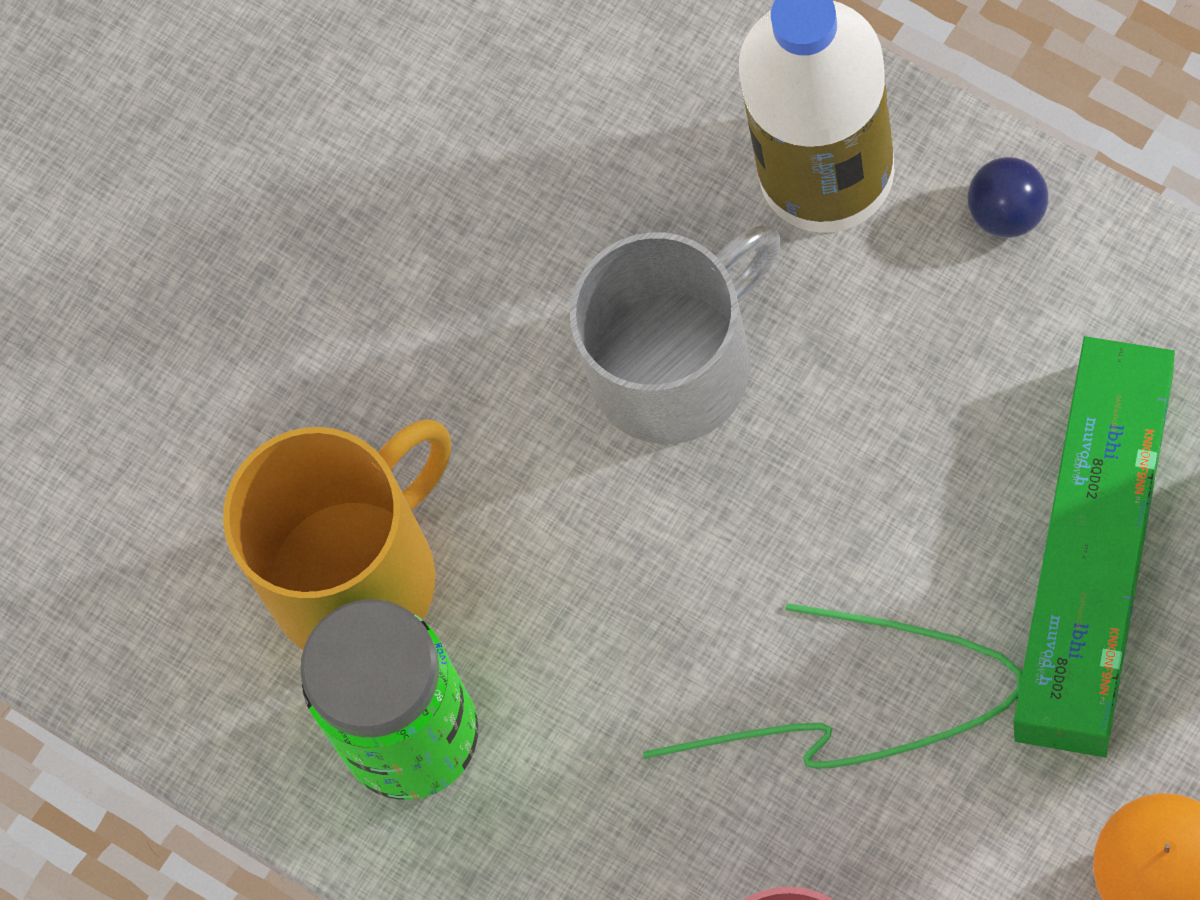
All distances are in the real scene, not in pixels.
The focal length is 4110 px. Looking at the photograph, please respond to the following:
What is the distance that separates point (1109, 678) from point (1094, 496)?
0.089 metres

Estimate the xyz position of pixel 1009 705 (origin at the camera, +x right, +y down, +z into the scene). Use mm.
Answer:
(195, 122, 1961)

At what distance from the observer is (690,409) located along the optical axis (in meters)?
1.981

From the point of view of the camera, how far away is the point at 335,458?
6.430 ft

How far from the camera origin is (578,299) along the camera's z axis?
1967 millimetres

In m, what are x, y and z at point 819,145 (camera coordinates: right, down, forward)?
(0.104, -0.144, 1.942)

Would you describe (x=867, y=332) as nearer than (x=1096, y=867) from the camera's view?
No

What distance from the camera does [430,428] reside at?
6.386 ft

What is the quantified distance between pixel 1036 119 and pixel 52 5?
1.008 metres

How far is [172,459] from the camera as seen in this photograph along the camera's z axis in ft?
6.722

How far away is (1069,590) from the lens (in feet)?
6.356

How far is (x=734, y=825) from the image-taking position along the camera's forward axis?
195.9 cm

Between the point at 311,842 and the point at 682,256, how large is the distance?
1.097ft

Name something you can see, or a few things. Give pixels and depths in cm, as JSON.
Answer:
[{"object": "bottle", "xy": [818, 114], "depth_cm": 191.9}, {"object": "ball", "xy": [1008, 197], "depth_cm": 200.3}]

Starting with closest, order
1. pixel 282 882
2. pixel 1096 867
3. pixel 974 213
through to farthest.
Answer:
pixel 1096 867, pixel 974 213, pixel 282 882

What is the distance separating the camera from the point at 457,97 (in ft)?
6.869

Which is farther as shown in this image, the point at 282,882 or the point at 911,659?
the point at 282,882

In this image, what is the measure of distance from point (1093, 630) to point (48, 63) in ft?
2.038
